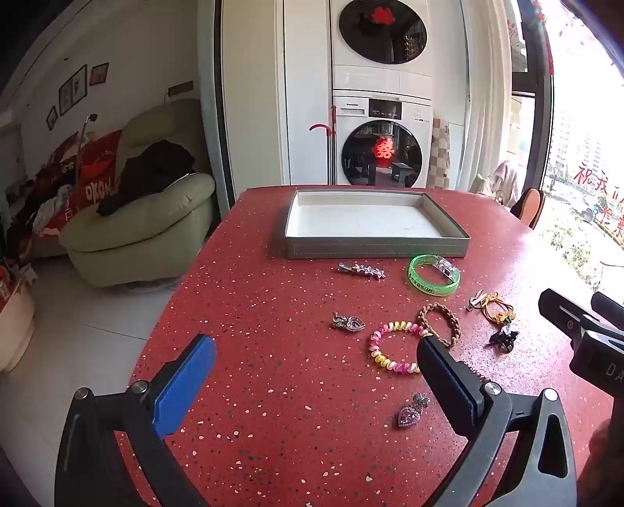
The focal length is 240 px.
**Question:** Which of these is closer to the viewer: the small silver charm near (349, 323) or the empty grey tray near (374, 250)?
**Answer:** the small silver charm

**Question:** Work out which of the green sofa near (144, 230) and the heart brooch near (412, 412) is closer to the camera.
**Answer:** the heart brooch

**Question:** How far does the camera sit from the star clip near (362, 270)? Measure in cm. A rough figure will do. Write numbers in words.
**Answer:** thirty-one centimetres

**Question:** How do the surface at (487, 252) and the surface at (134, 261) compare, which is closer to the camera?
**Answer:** the surface at (487, 252)

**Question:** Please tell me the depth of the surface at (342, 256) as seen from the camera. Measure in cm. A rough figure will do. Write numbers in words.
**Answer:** thirty-four centimetres

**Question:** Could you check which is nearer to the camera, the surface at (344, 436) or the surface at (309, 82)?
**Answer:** the surface at (344, 436)

